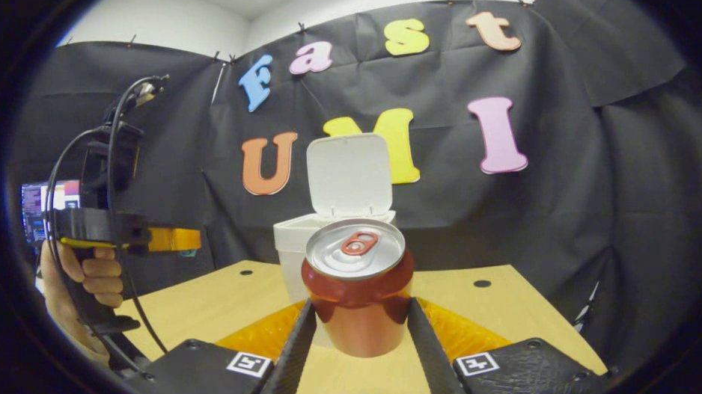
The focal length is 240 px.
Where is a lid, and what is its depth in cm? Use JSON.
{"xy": [350, 173], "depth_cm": 53.5}
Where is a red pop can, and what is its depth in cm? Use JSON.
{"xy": [357, 265], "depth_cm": 10.5}
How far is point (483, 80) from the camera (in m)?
0.70
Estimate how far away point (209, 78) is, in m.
1.01
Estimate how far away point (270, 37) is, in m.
1.12
